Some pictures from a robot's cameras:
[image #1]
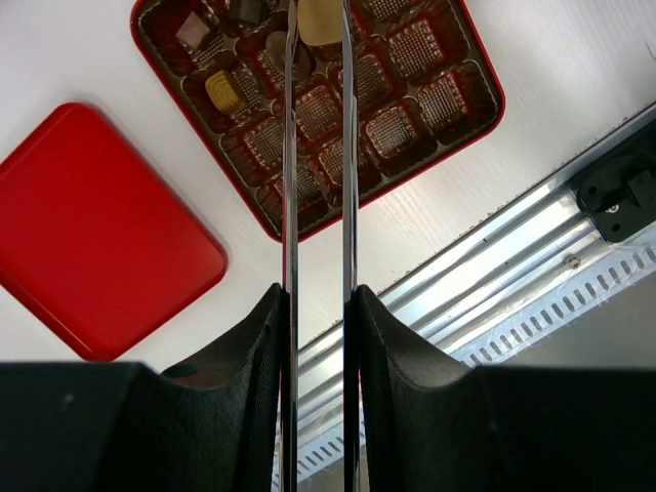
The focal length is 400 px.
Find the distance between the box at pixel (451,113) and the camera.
30.0 centimetres.
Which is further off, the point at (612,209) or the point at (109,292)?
The point at (109,292).
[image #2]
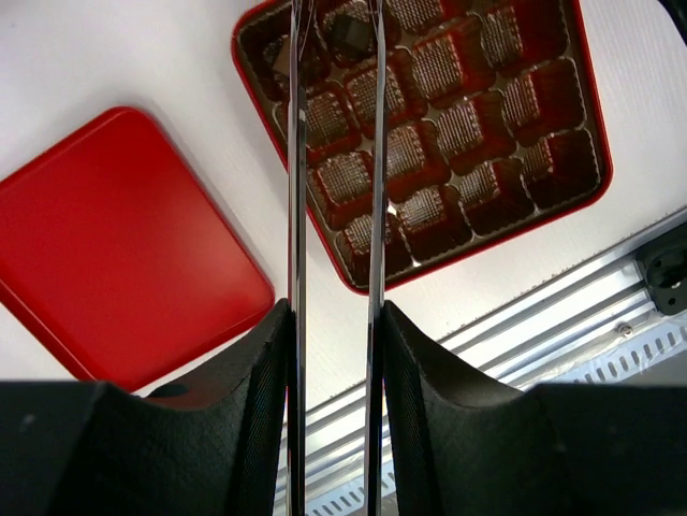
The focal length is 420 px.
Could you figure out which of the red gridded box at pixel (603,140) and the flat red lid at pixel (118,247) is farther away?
The flat red lid.
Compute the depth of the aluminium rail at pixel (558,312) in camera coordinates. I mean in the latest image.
35.6 centimetres.
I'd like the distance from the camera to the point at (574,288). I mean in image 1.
35.6 centimetres.
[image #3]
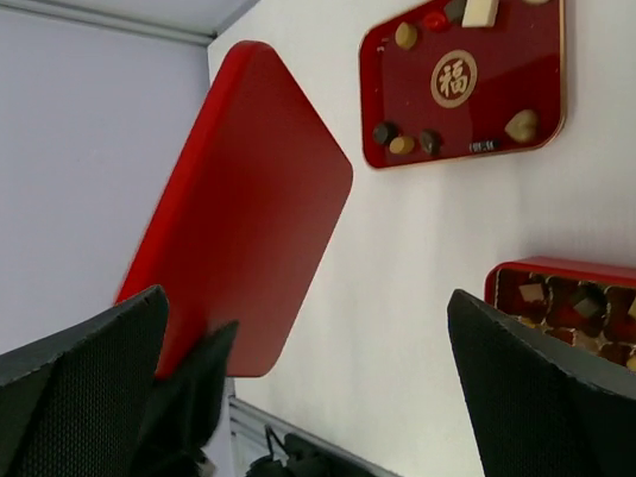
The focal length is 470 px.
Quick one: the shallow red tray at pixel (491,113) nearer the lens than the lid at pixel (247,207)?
No.
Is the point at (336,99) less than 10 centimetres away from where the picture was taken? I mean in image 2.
No.
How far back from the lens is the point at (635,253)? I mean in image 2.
34.0 centimetres.
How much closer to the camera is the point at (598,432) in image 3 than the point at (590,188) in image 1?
24.6 centimetres.
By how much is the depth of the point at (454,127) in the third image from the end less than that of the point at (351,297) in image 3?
33.5 centimetres.
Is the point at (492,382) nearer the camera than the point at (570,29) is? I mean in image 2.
Yes.
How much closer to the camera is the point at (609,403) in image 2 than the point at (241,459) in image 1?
2.7 centimetres.
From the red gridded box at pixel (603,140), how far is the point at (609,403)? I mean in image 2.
26.7 centimetres.
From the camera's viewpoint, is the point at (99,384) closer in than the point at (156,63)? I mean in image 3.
Yes.
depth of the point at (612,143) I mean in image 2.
30.7 centimetres.
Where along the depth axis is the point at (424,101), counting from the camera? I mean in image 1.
29.8 centimetres.
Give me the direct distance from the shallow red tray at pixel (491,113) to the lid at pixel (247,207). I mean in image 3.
29.2 centimetres.
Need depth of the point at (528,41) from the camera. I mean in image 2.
26.8 centimetres.
